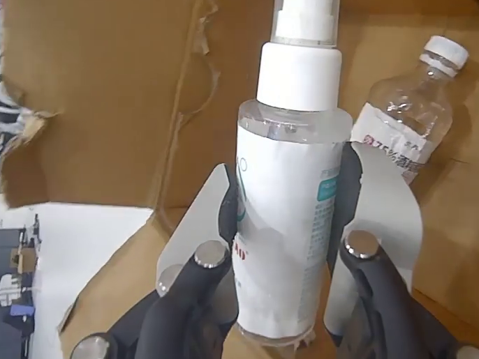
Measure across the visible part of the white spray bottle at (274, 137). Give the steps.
Real size ≈ 3.3 cm
Edge pixels: (238, 131), (341, 150)
Apparent size = √((341 − 238)² + (150 − 131)²) = 105 px
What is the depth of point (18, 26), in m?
0.21
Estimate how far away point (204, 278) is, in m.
0.08
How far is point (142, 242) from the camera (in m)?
0.27
